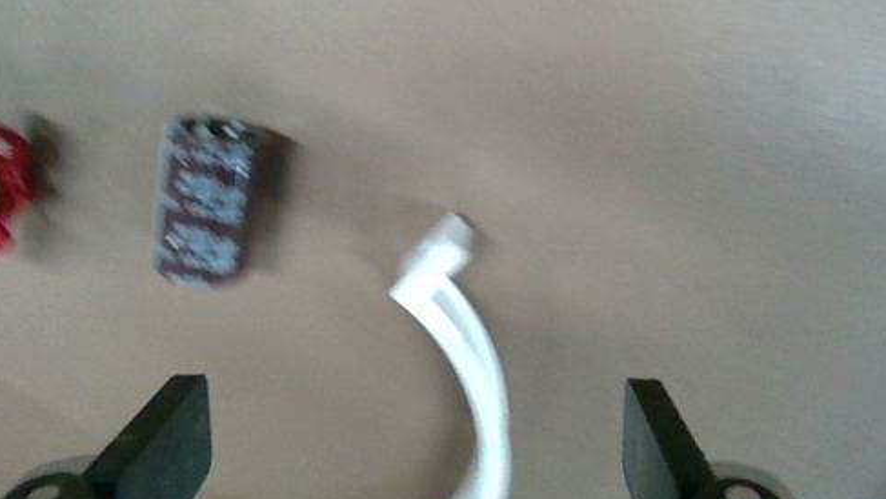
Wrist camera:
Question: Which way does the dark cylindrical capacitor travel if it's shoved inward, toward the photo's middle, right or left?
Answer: right

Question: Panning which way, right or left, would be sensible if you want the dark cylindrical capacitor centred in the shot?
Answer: left

